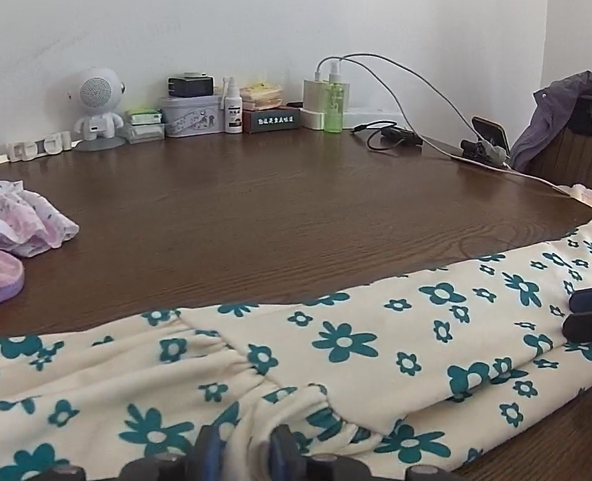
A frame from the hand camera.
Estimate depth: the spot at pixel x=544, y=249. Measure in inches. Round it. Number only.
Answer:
14
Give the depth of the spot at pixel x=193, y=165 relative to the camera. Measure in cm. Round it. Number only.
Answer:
56
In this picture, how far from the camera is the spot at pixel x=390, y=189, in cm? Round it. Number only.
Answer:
52
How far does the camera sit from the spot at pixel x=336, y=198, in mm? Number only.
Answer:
470
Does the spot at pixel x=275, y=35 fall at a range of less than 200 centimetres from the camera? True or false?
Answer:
true
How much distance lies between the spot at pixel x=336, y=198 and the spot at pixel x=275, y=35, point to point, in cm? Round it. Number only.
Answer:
49
